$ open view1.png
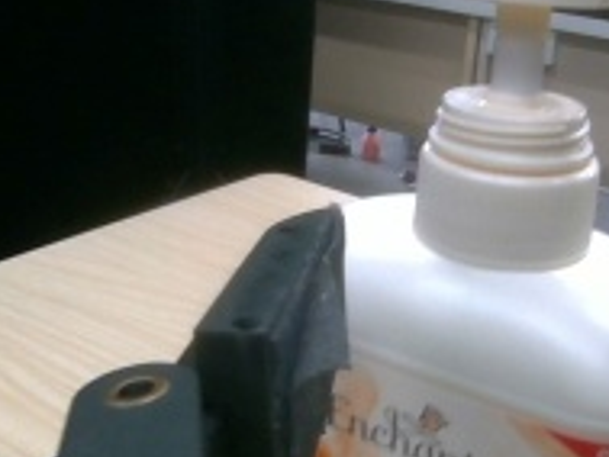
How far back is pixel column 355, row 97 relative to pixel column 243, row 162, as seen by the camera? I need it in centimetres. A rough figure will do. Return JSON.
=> {"estimate_cm": 36}
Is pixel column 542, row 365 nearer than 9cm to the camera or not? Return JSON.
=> {"estimate": false}
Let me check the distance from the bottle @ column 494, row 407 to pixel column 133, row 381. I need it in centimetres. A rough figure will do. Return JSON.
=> {"estimate_cm": 7}
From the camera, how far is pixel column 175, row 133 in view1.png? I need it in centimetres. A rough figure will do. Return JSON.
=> {"estimate_cm": 160}
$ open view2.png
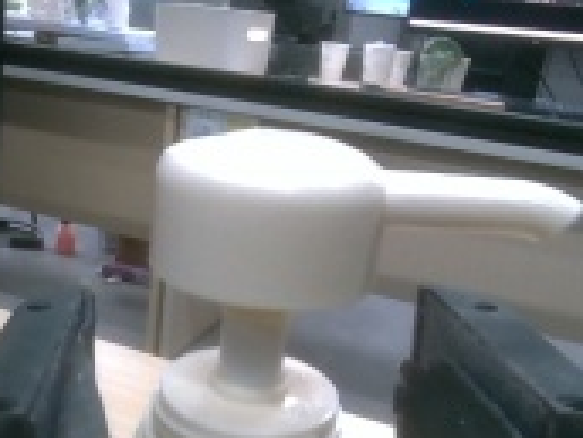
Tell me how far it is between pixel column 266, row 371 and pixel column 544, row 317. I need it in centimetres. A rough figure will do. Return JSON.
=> {"estimate_cm": 158}
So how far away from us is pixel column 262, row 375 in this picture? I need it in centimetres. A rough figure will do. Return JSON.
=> {"estimate_cm": 10}
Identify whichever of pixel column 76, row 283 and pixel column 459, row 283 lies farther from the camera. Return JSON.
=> {"estimate": "pixel column 76, row 283"}
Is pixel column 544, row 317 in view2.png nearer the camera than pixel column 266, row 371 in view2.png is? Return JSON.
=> {"estimate": false}
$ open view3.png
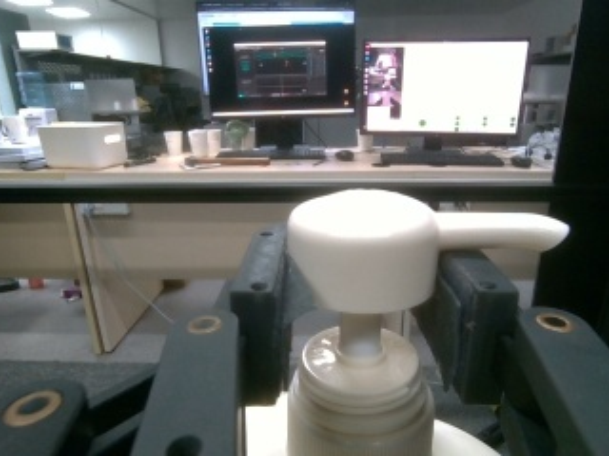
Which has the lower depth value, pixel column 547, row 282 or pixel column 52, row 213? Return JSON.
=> {"estimate": "pixel column 547, row 282"}
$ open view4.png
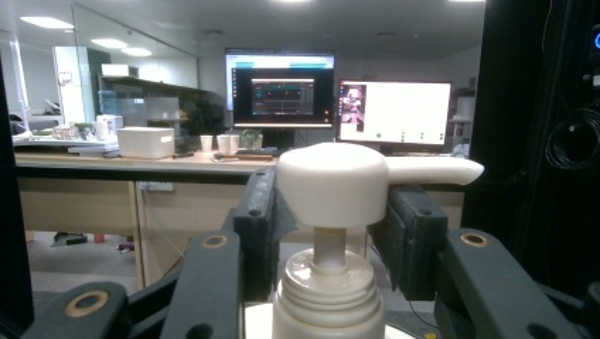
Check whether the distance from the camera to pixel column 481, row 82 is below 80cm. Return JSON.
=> {"estimate": false}
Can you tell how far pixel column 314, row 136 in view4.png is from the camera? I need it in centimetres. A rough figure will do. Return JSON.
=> {"estimate_cm": 200}
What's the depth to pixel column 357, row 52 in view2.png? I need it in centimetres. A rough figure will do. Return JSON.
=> {"estimate_cm": 194}
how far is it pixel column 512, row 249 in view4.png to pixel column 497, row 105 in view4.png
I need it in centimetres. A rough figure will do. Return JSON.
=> {"estimate_cm": 50}
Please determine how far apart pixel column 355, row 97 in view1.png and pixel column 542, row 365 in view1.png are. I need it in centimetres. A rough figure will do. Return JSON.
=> {"estimate_cm": 191}
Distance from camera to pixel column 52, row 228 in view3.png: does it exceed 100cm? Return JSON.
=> {"estimate": true}
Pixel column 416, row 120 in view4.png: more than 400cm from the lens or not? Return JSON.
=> {"estimate": false}
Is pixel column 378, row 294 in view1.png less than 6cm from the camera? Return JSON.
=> {"estimate": false}
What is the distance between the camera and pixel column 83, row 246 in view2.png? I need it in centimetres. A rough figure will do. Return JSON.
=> {"estimate_cm": 260}
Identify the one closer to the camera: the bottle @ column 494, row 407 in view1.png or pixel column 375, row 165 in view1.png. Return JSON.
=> {"estimate": "bottle @ column 494, row 407 in view1.png"}
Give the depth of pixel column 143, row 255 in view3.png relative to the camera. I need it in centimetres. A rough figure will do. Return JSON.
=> {"estimate_cm": 153}
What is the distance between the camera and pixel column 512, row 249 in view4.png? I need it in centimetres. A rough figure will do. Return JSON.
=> {"estimate_cm": 106}
